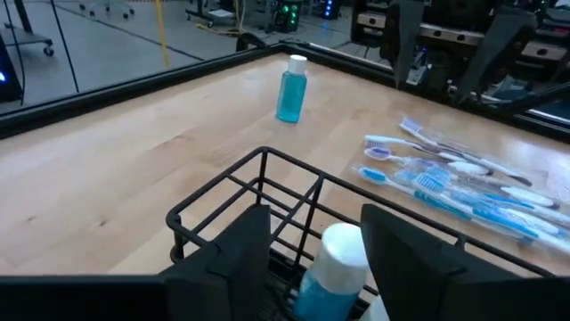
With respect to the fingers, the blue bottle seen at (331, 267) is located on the right.
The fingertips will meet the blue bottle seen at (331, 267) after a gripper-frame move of 0.4 inches right, 1.4 inches down and 0.5 inches forward.
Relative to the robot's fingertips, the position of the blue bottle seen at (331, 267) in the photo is lower.
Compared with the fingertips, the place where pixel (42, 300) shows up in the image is lower.
